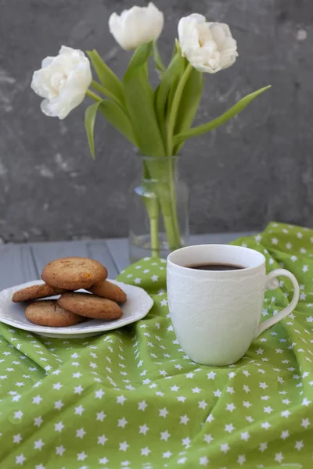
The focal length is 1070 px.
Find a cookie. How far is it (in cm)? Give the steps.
Location: (73, 273)
Edges: (41, 274), (106, 272)
Size in the image = √((106 - 41)² + (274 - 272)²) = 65 px
Real size ≈ 6.3 cm
Distance = focal length × real size / size in the image = 1070 × 6.3 / 65 = 103.7 cm
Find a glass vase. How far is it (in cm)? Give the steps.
Location: (158, 209)
Edges: (153, 256), (163, 156)
Size in the image = √((163 - 153)² + (256 - 156)²) = 100 px
Real size ≈ 12.0 cm
Distance = focal length × real size / size in the image = 1070 × 12.0 / 100 = 128.4 cm
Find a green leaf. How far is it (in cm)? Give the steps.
Location: (142, 103)
Edges: (137, 48), (149, 155)
Size in the image = √((149 - 137)² + (155 - 48)²) = 108 px
Real size ≈ 12.5 cm
Distance = focal length × real size / size in the image = 1070 × 12.5 / 108 = 123.8 cm
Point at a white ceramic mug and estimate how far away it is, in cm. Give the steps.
Location: (220, 301)
Edges: (198, 362), (239, 246)
Size in the image = √((239 - 198)² + (362 - 246)²) = 123 px
Real size ≈ 11.0 cm
Distance = focal length × real size / size in the image = 1070 × 11.0 / 123 = 95.7 cm
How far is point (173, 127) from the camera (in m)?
1.249
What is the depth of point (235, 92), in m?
1.568
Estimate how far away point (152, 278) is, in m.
1.179
